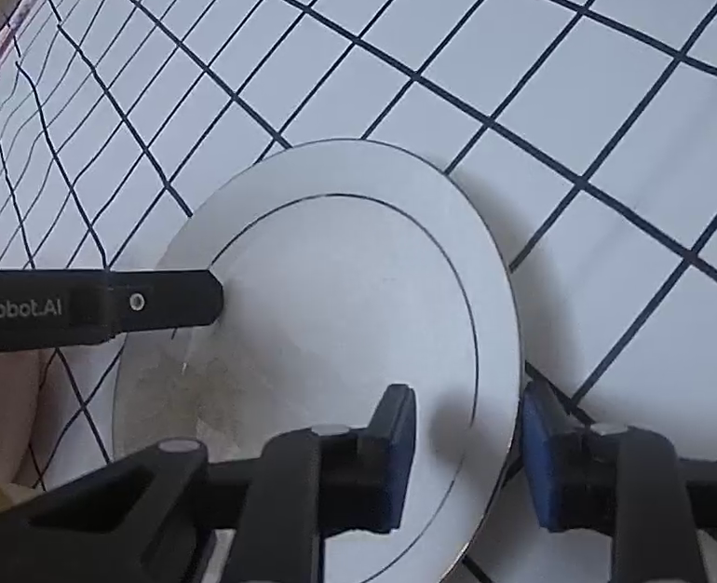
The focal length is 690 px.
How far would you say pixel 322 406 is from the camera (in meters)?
0.199

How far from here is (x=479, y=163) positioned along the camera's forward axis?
0.203m

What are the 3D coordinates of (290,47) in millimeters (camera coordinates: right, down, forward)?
(-30, -99, 274)

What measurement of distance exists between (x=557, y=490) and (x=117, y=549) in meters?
0.059

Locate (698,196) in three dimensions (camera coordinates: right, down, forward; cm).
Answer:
(8.6, -2.3, 16.1)

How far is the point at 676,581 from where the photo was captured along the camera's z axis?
0.058m

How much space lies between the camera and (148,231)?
0.290 meters

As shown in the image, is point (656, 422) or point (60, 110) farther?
point (60, 110)

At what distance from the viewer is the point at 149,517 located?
0.075 metres

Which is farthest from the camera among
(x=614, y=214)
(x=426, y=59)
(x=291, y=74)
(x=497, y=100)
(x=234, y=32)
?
(x=234, y=32)

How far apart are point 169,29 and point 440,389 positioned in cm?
25.9

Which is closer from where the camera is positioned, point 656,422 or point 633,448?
point 633,448

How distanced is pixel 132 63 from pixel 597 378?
0.986 ft

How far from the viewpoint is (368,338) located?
0.198 meters

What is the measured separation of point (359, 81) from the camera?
244 mm

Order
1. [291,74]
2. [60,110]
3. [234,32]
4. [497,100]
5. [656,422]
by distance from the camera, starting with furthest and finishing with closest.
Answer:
[60,110], [234,32], [291,74], [497,100], [656,422]

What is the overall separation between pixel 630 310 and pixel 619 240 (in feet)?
0.064

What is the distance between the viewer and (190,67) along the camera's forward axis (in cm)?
31.6

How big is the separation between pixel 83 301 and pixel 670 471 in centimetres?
14.1

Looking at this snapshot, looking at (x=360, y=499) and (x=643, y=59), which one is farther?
(x=643, y=59)

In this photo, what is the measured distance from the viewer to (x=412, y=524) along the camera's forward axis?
0.174m

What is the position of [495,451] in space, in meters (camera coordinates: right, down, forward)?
(0.033, 0.039, 0.165)

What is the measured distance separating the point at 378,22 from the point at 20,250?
24.4cm
